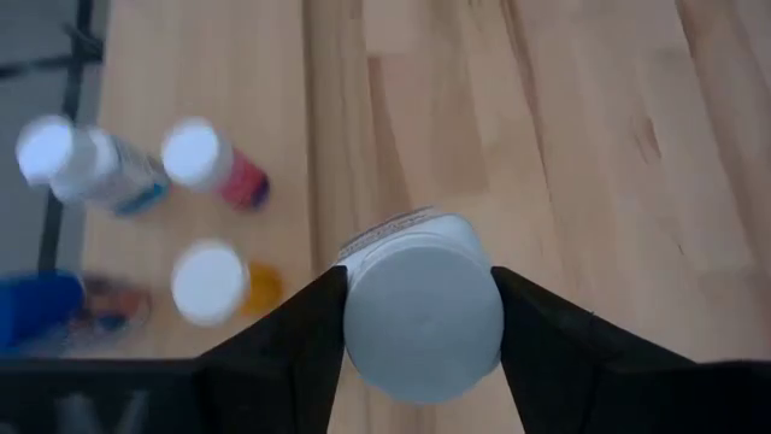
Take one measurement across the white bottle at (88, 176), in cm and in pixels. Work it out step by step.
Actual span ≈ 5.1 cm
Edge pixels: (81, 201), (103, 131)
Span in the image = √((103 − 81)² + (201 − 131)²) = 73 px
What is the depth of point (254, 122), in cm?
32.3
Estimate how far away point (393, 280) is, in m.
0.090
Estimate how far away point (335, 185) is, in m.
0.347
